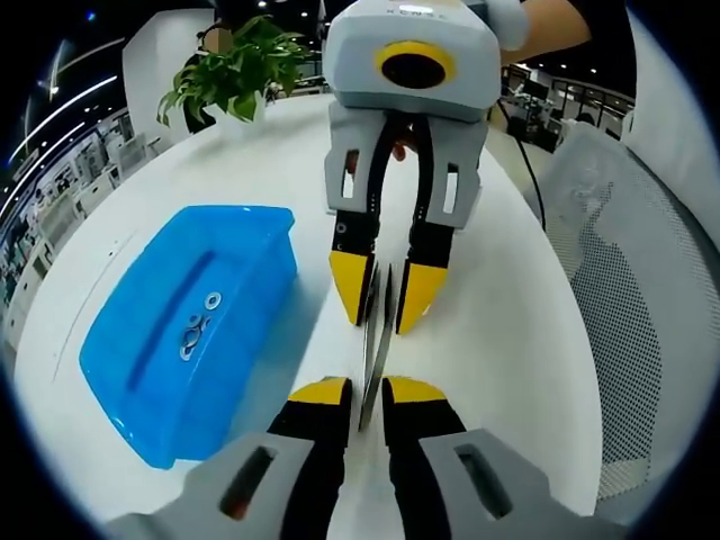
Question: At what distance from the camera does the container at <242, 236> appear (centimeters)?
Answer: 16.8 cm.

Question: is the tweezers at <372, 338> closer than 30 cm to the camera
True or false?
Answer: True.

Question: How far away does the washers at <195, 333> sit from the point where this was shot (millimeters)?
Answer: 133 mm.

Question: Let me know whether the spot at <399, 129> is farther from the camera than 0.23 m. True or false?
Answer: False.

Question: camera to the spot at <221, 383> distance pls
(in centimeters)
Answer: 9.3 cm.

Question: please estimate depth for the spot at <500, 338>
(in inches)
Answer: 5.4 in.

